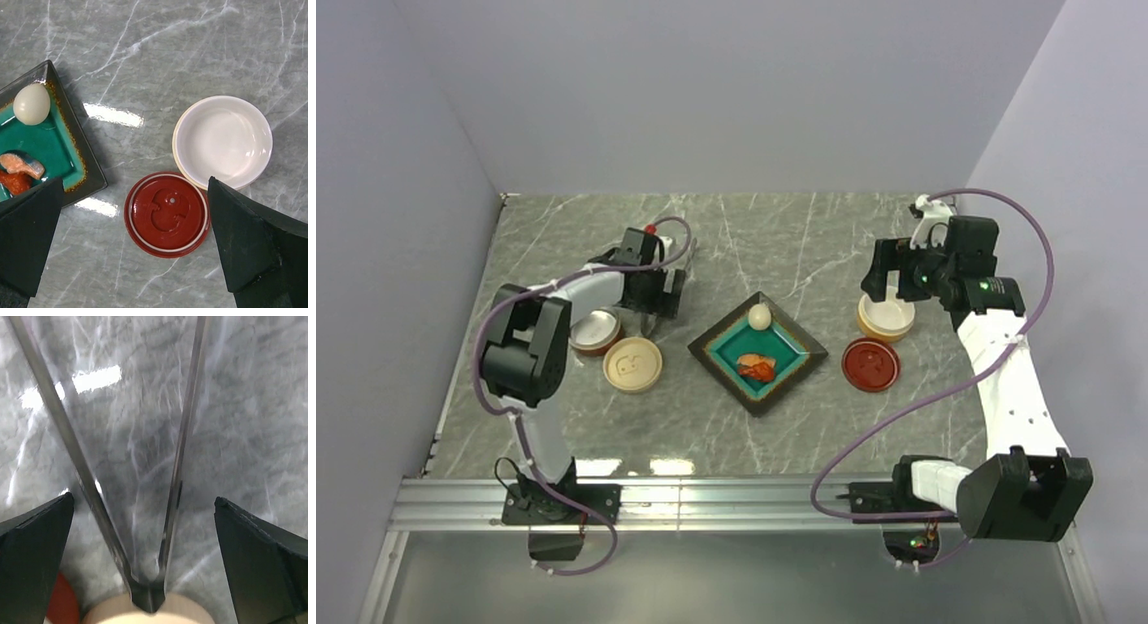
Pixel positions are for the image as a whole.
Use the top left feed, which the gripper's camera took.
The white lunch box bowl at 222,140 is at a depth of 33cm.
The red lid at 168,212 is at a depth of 35cm.
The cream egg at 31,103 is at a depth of 34cm.
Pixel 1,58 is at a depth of 40cm.
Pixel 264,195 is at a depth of 34cm.
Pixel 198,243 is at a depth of 34cm.
